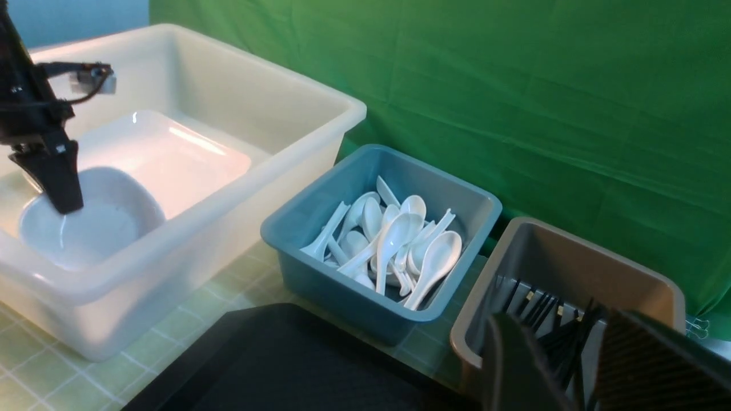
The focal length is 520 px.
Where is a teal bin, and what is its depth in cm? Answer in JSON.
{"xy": [366, 309], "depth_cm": 56.7}
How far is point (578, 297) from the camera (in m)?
0.702
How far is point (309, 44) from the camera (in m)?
0.781
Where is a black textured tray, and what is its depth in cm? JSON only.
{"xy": [275, 361], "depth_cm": 55.9}
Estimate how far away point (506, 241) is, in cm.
64.2
